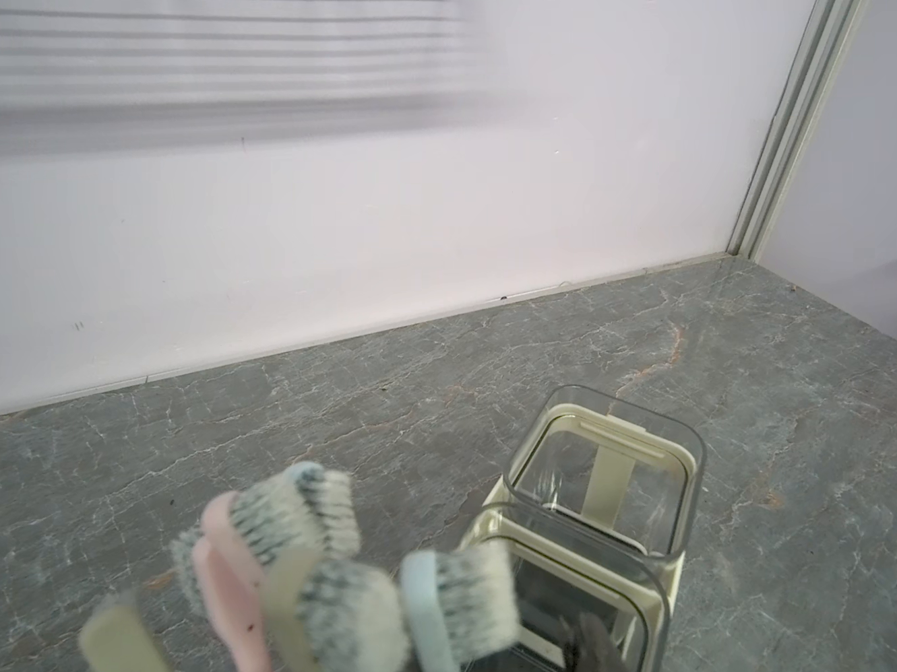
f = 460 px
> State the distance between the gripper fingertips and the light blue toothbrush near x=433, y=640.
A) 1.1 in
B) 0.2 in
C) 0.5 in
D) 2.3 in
A
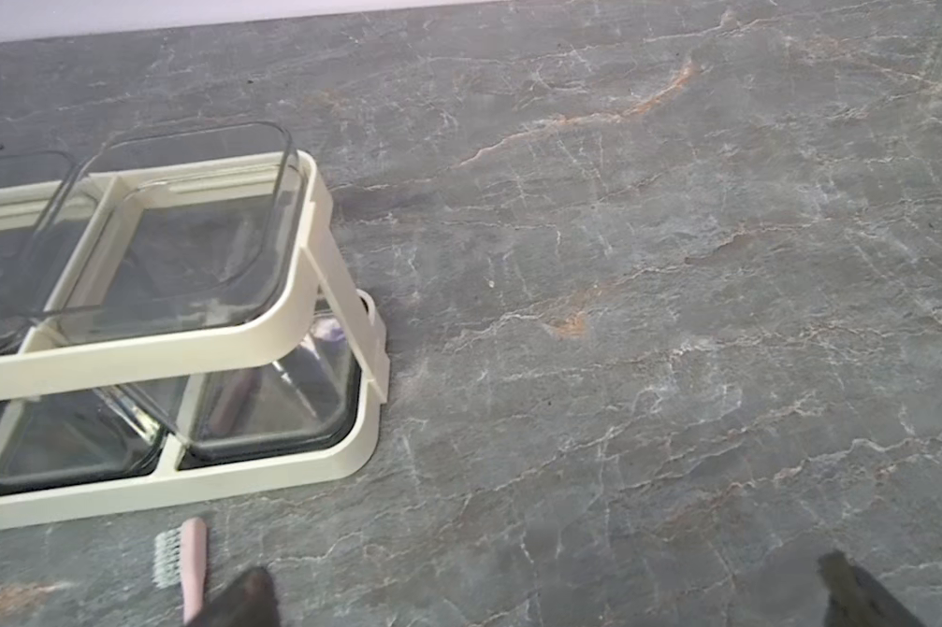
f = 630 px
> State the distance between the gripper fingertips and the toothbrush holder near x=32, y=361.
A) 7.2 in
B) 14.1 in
A
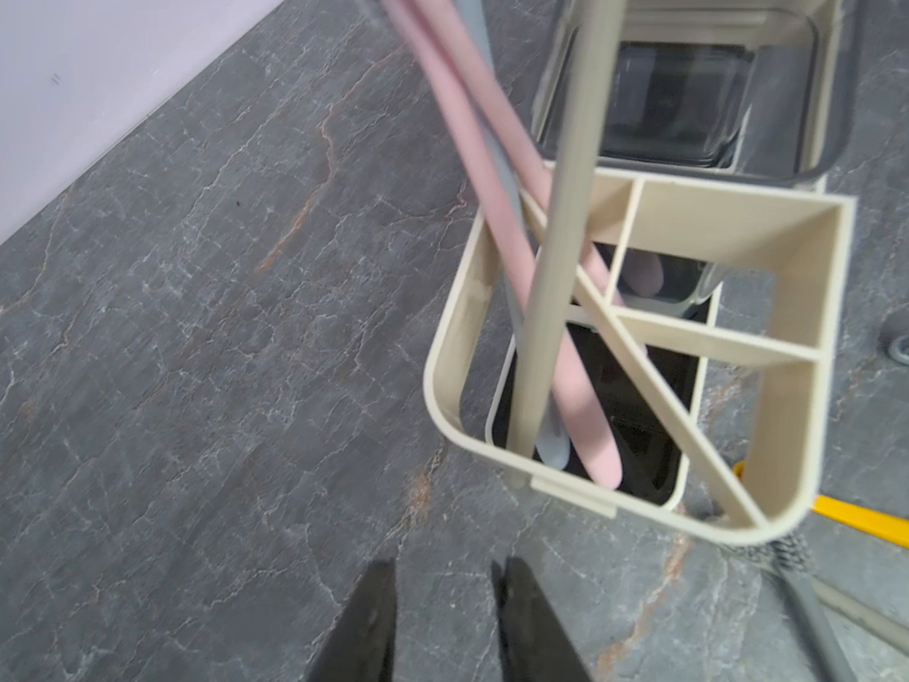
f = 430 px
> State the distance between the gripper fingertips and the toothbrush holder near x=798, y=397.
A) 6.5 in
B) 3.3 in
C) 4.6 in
B
